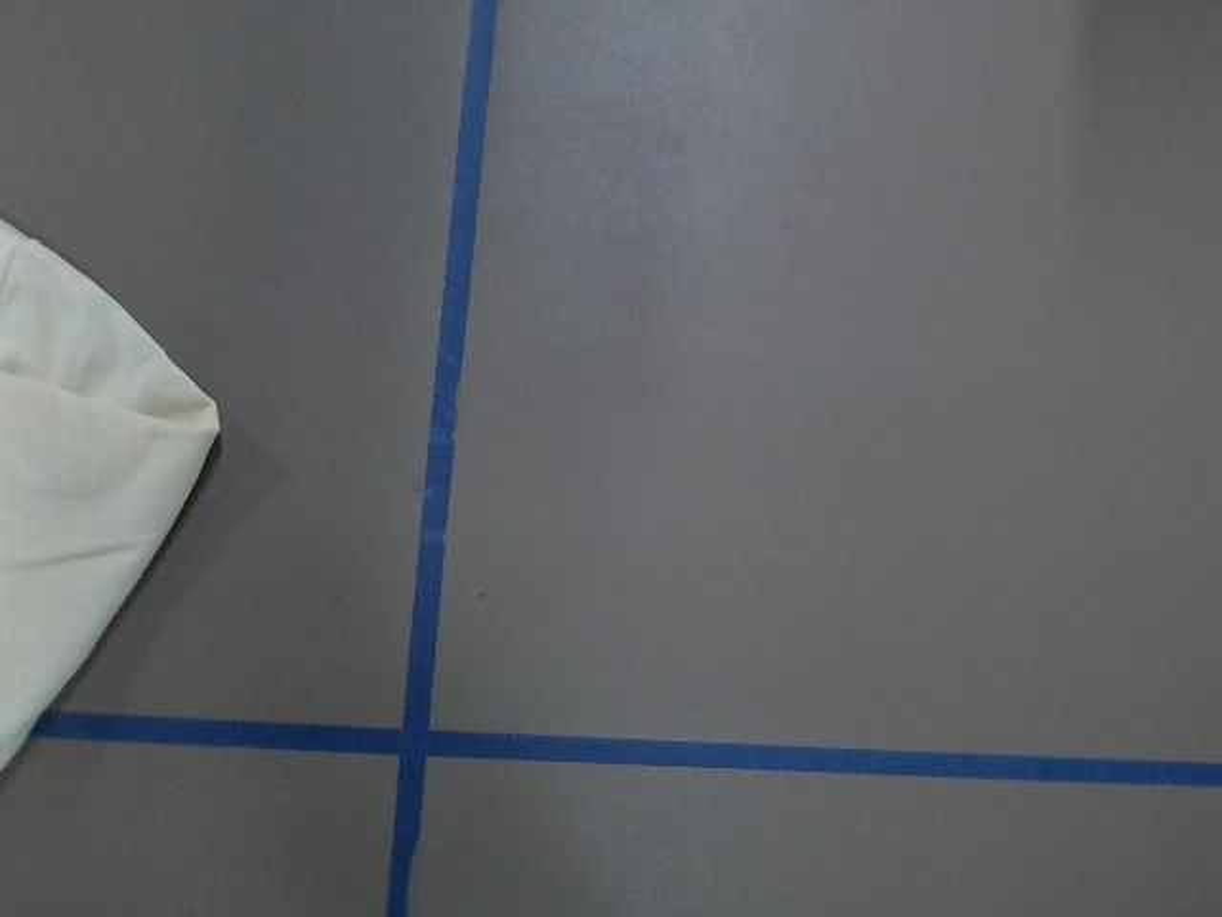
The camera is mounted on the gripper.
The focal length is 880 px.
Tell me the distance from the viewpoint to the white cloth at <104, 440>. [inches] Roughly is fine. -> ~12 inches.
